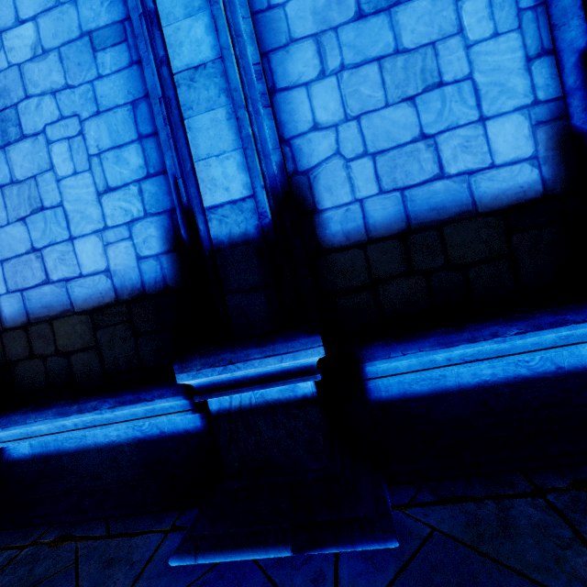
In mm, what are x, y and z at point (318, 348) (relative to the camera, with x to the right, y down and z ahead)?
(151, 332, 1755)

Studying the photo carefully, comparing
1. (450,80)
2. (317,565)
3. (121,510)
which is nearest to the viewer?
(317,565)

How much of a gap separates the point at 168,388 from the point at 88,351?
108 centimetres

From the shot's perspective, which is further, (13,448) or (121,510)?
(13,448)

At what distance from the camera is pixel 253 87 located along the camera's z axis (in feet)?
7.18

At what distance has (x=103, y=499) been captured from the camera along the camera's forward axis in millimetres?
2496

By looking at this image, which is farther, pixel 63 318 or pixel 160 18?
pixel 63 318

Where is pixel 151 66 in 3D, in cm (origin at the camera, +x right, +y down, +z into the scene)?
(-112, -180, 233)

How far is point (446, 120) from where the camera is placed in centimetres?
223

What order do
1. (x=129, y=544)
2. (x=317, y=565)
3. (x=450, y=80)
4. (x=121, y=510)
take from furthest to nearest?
1. (x=121, y=510)
2. (x=450, y=80)
3. (x=129, y=544)
4. (x=317, y=565)

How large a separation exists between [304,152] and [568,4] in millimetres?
2008

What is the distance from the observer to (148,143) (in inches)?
102

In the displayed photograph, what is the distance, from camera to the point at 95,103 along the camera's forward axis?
8.65ft

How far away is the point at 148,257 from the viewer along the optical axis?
8.66 ft

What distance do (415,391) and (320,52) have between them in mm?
2734

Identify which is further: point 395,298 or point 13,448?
point 13,448

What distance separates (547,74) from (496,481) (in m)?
2.83

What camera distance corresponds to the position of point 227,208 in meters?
2.13

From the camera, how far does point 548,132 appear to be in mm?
2131

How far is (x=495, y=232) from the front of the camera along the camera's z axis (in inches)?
87.1

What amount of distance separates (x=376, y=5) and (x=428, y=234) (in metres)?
1.80

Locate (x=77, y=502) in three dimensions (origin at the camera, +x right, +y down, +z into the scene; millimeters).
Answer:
(-1867, 1804, 2537)

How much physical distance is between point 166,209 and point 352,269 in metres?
1.70
